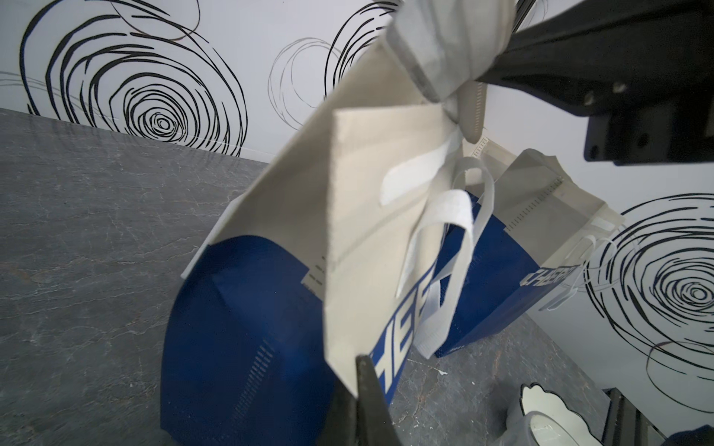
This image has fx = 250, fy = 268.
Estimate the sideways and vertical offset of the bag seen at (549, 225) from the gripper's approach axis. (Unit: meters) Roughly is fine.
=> Right: 0.23 meters, down: 0.04 meters.
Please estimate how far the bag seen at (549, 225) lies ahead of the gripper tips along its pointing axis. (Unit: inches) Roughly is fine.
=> 8 inches.
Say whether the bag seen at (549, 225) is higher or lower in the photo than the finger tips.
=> Higher.
